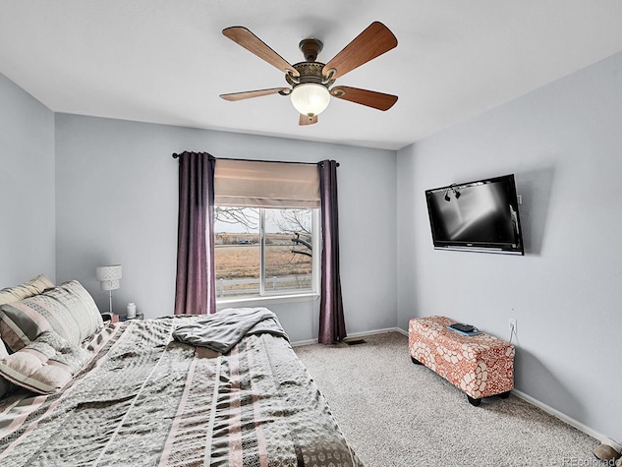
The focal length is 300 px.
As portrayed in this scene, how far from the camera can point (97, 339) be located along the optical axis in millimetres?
2107

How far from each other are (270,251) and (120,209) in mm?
1752

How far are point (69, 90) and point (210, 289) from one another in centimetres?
224

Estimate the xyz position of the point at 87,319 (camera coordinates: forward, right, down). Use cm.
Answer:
(215, -157, 60)

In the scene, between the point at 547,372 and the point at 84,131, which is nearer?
the point at 547,372

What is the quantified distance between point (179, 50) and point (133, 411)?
6.85 ft

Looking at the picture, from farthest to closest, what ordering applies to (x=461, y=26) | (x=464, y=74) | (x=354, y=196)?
(x=354, y=196) → (x=464, y=74) → (x=461, y=26)

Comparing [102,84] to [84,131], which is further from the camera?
[84,131]

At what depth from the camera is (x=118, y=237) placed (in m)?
3.25

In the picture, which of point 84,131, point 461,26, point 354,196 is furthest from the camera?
point 354,196

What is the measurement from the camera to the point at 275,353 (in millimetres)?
1820

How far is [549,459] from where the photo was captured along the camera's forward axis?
6.39 feet

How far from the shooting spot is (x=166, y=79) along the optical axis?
238 centimetres

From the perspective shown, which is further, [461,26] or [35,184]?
[35,184]

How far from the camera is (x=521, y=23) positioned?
1750mm

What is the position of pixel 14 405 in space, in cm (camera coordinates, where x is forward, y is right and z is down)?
(131, -128, 74)

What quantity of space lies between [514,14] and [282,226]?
3.03m

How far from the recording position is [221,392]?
1416 mm

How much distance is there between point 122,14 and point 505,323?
3.69m

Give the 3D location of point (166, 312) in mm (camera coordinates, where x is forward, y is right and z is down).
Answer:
(3421, -1621, 883)

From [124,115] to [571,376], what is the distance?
4.62 meters

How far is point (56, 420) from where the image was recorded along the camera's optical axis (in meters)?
1.22

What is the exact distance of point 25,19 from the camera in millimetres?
1726
